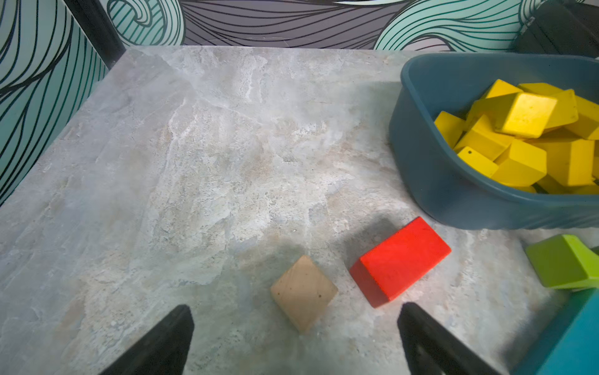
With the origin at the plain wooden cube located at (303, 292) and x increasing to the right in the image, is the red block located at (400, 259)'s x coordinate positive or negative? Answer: Positive
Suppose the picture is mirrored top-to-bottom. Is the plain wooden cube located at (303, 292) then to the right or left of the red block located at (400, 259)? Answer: Left
